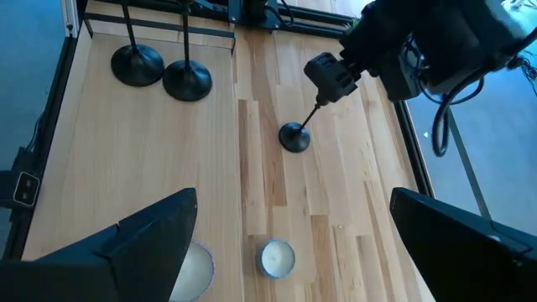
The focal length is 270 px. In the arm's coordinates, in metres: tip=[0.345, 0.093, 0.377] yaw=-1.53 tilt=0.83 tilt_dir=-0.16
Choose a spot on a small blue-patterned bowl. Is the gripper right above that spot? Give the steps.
Small blue-patterned bowl: at (271, 273)
Where the gripper would land: (238, 252)
Offset right in the picture ≈ 0.067 m
Offset up in the picture ≈ -0.021 m
Picture right, in the arm's axes = (cos(yaw), sin(yaw)) = (cos(-1.53), sin(-1.53)) = (0.041, -0.999)
Picture up, in the arm's axes = (-sin(yaw), cos(yaw)) = (0.999, 0.041)
Move = offset right × picture right + offset up × picture up = 0.067 × (0.041, -0.999) + (-0.021) × (0.999, 0.041) = (-0.018, -0.068) m
Target = tip + move = (0.345, 0.093) + (-0.018, -0.068) = (0.327, 0.025) m
Distance to move = √((-0.018)² + (-0.068)²) = 0.070 m
Lined up (within 0.02 m)? 0.070 ≥ 0.02, so no
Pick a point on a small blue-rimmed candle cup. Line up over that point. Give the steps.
Small blue-rimmed candle cup: at (277, 252)
Where the gripper would land: (238, 252)
Offset right in the picture ≈ 0.079 m
Offset up in the picture ≈ 0.013 m
Picture right, in the arm's axes = (cos(yaw), sin(yaw)) = (cos(-1.53), sin(-1.53)) = (0.041, -0.999)
Picture up, in the arm's axes = (-sin(yaw), cos(yaw)) = (0.999, 0.041)
Move = offset right × picture right + offset up × picture up = 0.079 × (0.041, -0.999) + 0.013 × (0.999, 0.041) = (0.016, -0.078) m
Target = tip + move = (0.345, 0.093) + (0.016, -0.078) = (0.361, 0.015) m
Distance to move = √(0.016² + (-0.078)²) = 0.080 m
Lined up before the move (within 0.02 m)? 0.080 ≥ 0.02, so no
